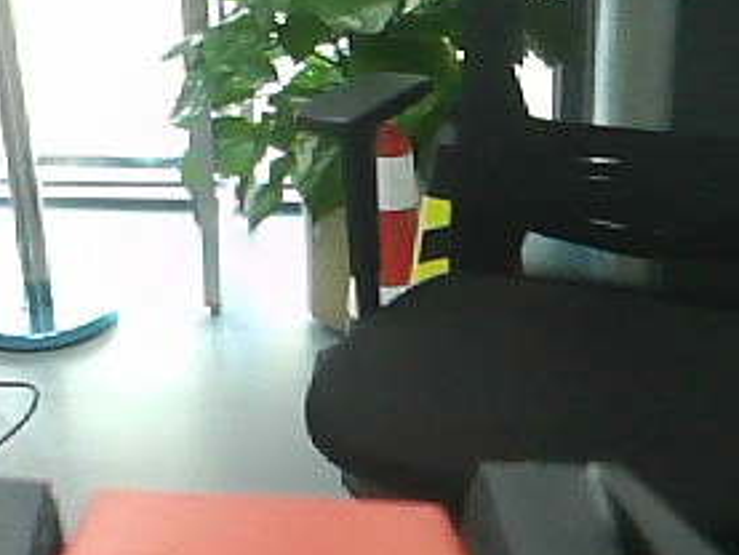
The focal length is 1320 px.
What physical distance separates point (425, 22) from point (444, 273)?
540 mm

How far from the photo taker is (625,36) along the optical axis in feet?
4.977

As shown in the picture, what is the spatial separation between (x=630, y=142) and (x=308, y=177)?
0.676 meters

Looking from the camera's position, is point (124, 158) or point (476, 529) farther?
point (124, 158)

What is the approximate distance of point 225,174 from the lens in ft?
7.762

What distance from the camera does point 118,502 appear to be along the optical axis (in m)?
0.094

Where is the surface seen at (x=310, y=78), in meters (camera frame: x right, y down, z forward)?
(-0.101, -0.346, 2.264)

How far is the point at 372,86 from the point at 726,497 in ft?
1.930

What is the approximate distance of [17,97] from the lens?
2.249 meters

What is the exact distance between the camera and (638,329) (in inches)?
56.96

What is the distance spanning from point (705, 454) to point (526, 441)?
6.06 inches

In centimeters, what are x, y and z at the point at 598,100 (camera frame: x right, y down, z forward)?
(26.4, -20.7, 154.5)

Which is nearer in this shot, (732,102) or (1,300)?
(732,102)

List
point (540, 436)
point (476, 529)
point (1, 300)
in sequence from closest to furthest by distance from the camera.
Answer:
point (476, 529) < point (540, 436) < point (1, 300)

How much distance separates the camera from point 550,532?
93 millimetres

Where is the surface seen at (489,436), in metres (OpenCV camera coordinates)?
(0.109, 0.146, 1.242)

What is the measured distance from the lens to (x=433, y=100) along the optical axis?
197.4 cm

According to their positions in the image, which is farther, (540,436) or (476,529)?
(540,436)

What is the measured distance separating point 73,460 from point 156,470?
5.38 inches

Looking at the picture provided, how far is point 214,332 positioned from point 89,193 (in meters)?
0.762

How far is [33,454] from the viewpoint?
6.687 ft

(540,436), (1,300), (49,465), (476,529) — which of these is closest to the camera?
(476,529)

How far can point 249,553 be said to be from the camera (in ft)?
0.295
